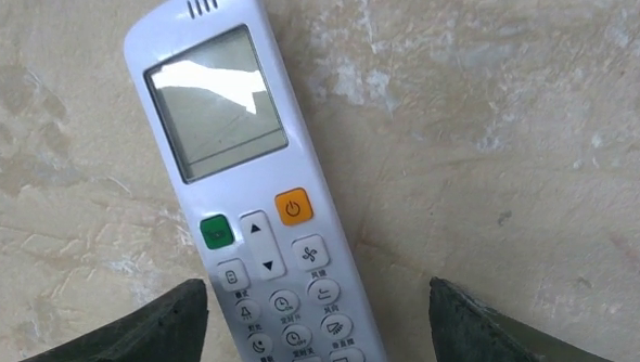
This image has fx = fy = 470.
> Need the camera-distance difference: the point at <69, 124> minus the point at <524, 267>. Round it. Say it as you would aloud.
three centimetres
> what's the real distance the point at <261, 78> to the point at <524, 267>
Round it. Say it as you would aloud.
ten centimetres
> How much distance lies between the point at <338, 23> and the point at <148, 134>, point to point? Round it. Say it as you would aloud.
eight centimetres
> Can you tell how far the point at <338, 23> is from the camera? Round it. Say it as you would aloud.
fifteen centimetres
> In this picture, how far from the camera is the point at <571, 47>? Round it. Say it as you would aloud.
thirteen centimetres
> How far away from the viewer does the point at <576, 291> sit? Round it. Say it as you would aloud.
fourteen centimetres
